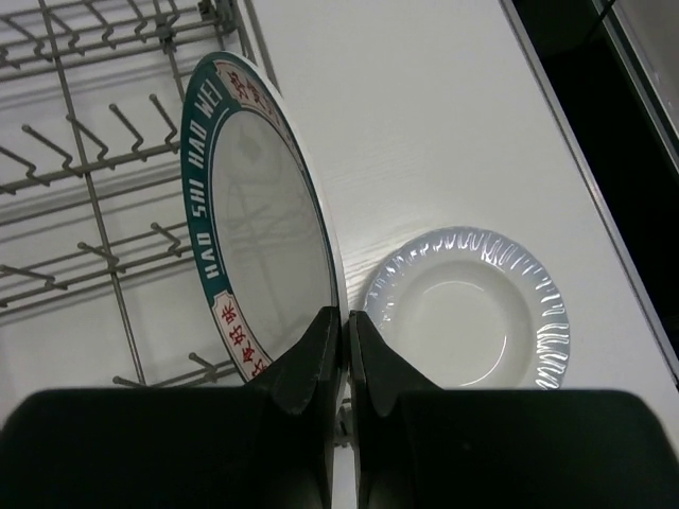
distance from the spot at (x=50, y=281) to the patterned plate seen at (x=260, y=212), in cm? Reply in plain English.
The segment joining the spot at (x=50, y=281) and the patterned plate seen at (x=260, y=212) has a length of 24.4 centimetres.

In this picture, how far from the camera is the patterned plate seen at (x=260, y=212), in cm? Reply in plain English.
The distance between the lens and the patterned plate seen at (x=260, y=212) is 20.8 centimetres.

which is nearer, the spot at (x=439, y=267) or the spot at (x=245, y=361)
Reply in plain English.
Weighing the spot at (x=439, y=267) against the spot at (x=245, y=361) for camera distance, the nearer is the spot at (x=245, y=361).

